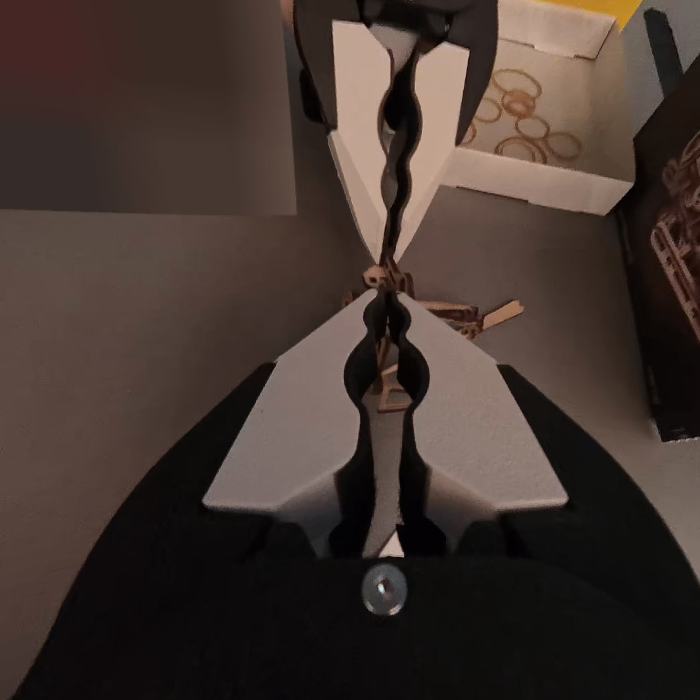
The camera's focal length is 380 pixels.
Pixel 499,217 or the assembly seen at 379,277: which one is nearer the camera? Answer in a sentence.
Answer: Of the two, pixel 499,217 and the assembly seen at 379,277, the one nearest the camera is the assembly seen at 379,277.
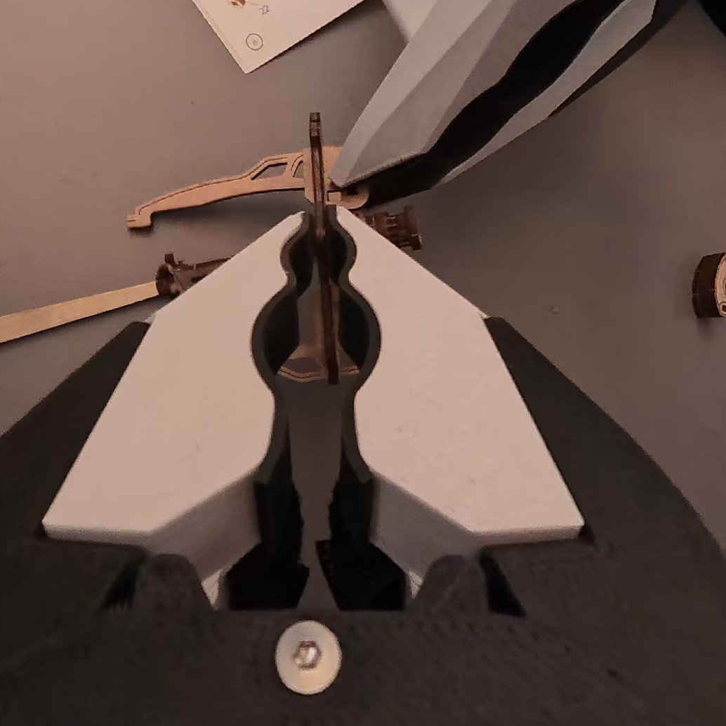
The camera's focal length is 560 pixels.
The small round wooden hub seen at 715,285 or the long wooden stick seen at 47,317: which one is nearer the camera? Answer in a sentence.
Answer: Of the two, the small round wooden hub seen at 715,285 and the long wooden stick seen at 47,317, the one nearest the camera is the long wooden stick.
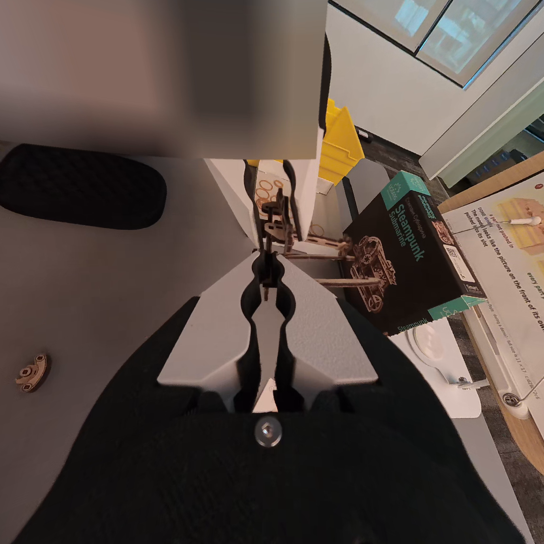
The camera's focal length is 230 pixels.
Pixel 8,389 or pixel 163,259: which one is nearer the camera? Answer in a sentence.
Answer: Of the two, pixel 8,389 and pixel 163,259, the one nearest the camera is pixel 8,389.
